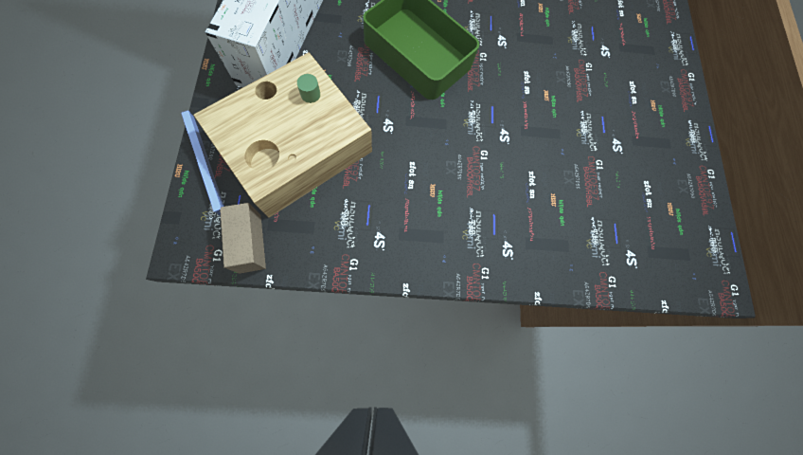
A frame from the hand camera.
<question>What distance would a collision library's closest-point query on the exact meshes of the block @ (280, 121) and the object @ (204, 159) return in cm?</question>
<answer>Roughly 1.7 centimeters.</answer>
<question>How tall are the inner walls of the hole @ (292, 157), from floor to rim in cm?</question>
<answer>Roughly 0.4 centimeters.</answer>
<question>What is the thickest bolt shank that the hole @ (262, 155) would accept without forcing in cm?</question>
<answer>Roughly 4.3 centimeters.</answer>
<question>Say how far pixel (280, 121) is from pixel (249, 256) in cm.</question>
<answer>Roughly 17.9 centimeters.</answer>
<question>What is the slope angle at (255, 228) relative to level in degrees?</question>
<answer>Roughly 89 degrees.</answer>
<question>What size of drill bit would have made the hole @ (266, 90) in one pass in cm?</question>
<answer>Roughly 2.9 centimeters.</answer>
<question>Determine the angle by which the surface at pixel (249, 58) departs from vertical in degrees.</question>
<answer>Roughly 0 degrees.</answer>
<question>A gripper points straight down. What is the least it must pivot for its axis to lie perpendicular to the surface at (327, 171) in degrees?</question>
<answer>Roughly 90 degrees.</answer>
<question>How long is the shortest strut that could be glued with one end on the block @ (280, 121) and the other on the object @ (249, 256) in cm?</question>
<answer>Roughly 0.7 centimeters.</answer>
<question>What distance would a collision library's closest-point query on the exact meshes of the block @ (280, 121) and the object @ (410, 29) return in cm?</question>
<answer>Roughly 10.6 centimeters.</answer>
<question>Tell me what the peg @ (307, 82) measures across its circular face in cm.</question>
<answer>Roughly 2.7 centimeters.</answer>
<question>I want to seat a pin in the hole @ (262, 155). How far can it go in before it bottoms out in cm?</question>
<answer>Roughly 2.3 centimeters.</answer>
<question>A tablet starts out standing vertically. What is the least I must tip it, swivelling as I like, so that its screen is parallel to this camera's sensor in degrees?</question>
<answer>Roughly 74 degrees.</answer>
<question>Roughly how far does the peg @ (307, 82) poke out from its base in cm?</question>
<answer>Roughly 2.5 centimeters.</answer>
